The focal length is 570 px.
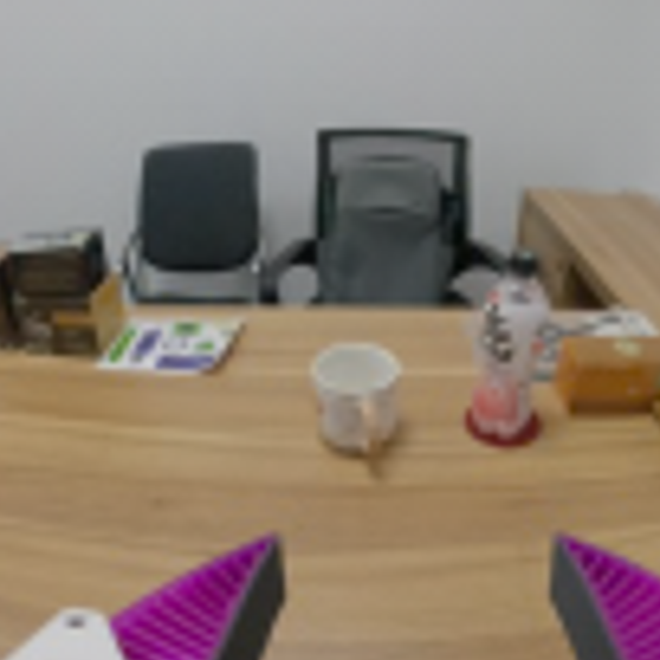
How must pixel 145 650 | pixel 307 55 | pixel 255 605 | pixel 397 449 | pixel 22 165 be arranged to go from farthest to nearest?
pixel 22 165, pixel 307 55, pixel 397 449, pixel 255 605, pixel 145 650

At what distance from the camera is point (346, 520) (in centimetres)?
51.5

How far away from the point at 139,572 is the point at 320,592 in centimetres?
16.7

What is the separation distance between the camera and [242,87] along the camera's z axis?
5.613 feet

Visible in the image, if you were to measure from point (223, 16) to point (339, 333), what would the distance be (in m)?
1.33

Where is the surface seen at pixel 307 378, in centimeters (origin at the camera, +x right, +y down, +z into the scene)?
(-3.0, 6.1, 72.1)

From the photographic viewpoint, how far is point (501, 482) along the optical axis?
54.8 cm

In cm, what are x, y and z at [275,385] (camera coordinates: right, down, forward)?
(-7.0, 6.8, 71.0)

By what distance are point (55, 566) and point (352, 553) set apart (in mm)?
288

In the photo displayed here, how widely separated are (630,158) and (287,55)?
46.98 inches

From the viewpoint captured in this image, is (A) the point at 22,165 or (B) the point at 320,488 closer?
(B) the point at 320,488

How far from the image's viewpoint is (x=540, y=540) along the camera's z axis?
0.47 metres

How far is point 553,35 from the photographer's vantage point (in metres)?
1.58

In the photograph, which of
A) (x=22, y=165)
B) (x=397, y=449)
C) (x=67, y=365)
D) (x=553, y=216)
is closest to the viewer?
(x=397, y=449)

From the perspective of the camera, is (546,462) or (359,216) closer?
(546,462)

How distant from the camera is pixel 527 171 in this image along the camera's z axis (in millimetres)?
1806

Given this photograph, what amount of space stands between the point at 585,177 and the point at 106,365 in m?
1.70

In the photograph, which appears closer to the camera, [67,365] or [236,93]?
[67,365]

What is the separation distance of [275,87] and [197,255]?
1.947 feet

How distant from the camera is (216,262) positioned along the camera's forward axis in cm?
168.3

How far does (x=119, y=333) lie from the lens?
824 millimetres

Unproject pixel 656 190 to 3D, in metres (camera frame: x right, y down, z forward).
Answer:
(0.995, -0.441, 1.506)

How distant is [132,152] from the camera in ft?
5.95
